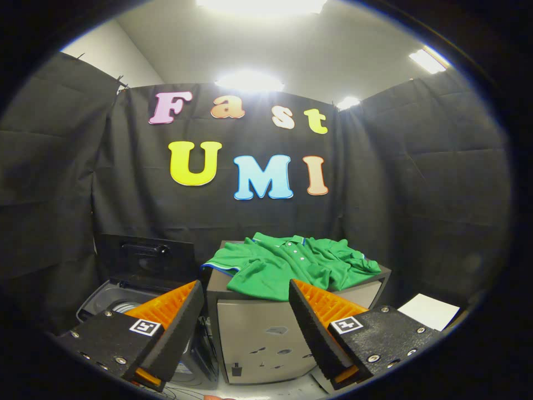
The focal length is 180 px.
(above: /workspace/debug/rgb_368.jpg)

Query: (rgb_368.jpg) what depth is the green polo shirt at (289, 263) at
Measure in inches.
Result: 14.1
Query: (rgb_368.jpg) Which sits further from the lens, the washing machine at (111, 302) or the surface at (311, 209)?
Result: surface at (311, 209)
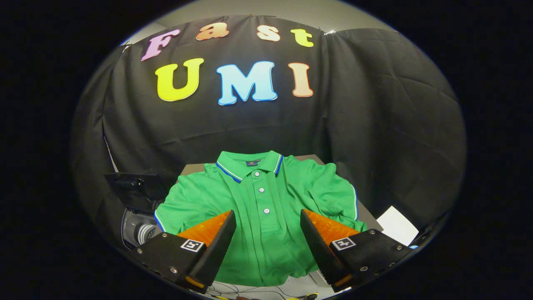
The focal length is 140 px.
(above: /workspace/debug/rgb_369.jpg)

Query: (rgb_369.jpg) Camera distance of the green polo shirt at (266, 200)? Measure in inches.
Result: 8.7
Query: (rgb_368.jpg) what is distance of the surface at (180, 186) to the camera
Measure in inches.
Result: 37.5
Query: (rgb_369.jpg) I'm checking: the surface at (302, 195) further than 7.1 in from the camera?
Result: yep
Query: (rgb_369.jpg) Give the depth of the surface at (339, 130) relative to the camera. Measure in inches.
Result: 33.4
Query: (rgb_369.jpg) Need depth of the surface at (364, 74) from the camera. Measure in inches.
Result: 22.7
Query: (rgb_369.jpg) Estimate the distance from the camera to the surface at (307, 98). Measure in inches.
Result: 32.6
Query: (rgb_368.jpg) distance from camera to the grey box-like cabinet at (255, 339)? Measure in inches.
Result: 10.3
